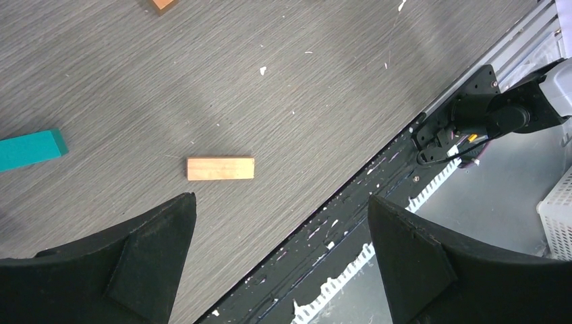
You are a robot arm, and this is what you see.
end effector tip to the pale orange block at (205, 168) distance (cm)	19
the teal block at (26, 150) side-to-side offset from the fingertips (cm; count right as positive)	-22
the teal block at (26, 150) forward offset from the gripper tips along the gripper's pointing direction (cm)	8
